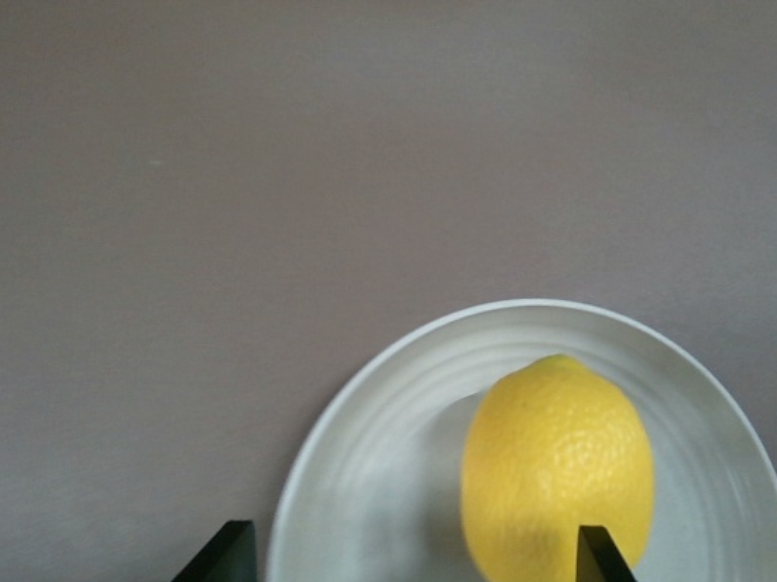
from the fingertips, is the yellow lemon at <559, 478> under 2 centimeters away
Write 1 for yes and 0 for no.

0

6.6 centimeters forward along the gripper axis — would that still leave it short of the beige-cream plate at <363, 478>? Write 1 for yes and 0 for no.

0

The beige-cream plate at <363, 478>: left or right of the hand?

The answer is left.

